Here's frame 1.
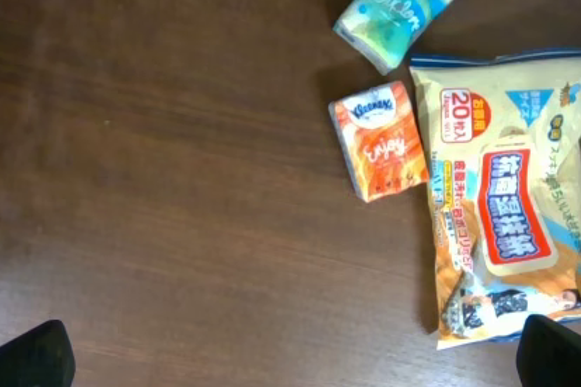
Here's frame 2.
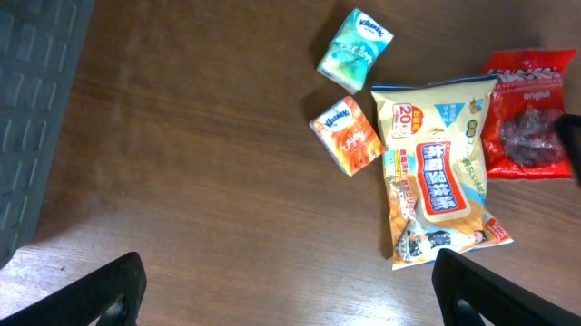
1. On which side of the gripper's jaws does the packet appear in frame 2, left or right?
right
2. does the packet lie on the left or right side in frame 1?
right
